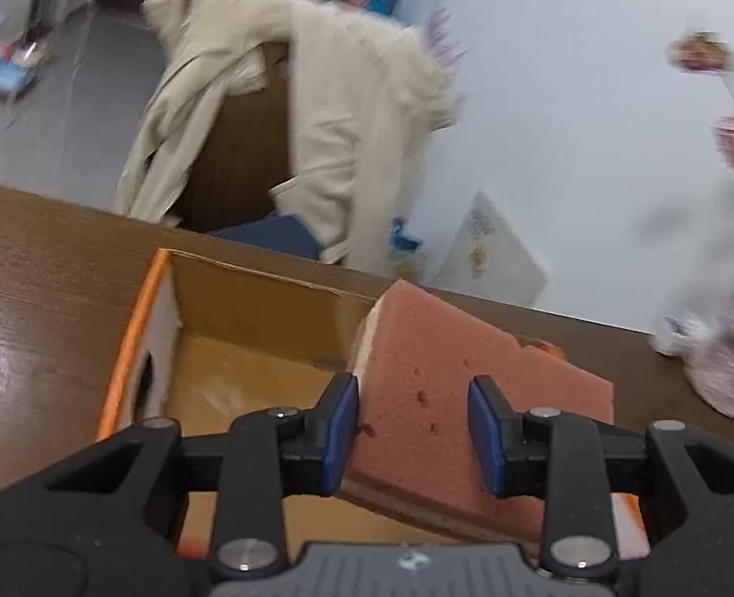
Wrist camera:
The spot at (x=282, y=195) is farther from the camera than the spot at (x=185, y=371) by 618 millimeters.
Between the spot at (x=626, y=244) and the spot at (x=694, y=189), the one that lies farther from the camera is the spot at (x=626, y=244).
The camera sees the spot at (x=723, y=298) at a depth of 747 millimeters.
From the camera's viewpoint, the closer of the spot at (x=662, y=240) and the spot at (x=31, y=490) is the spot at (x=31, y=490).
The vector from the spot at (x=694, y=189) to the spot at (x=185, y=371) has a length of 839 millimeters.
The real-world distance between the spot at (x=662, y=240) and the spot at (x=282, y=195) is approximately 675 millimeters.
